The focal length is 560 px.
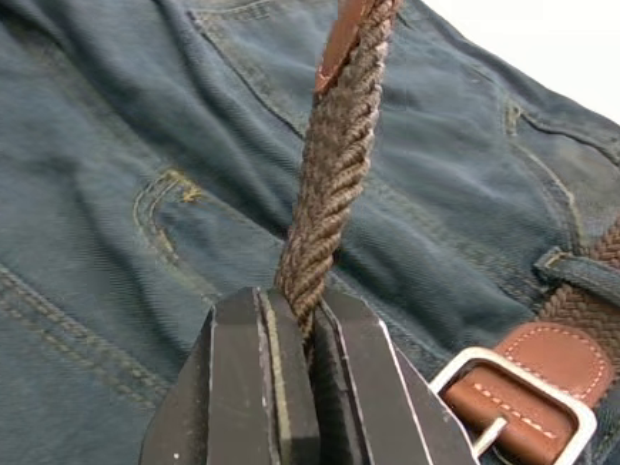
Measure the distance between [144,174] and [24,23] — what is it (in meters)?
0.103

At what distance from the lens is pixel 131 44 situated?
0.238m

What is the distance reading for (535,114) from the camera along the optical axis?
0.298 metres

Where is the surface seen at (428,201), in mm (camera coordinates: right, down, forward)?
(46, -12, 228)

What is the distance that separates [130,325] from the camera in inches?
6.66

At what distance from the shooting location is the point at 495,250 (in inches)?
8.49

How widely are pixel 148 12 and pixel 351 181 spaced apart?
213 mm

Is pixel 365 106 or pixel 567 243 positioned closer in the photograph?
pixel 365 106

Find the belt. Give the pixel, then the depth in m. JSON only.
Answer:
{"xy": [335, 187], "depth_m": 0.083}

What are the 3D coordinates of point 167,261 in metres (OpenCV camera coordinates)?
(-0.048, 0.010, 0.184)

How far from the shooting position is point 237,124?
0.742ft

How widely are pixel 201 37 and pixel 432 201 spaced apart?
12.8 centimetres

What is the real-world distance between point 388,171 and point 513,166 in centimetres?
6.2

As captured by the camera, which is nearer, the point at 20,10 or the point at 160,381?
the point at 160,381

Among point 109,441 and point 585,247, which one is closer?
point 109,441

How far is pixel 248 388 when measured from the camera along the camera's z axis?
6.3cm

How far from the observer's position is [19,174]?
198 mm

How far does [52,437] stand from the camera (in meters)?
0.144
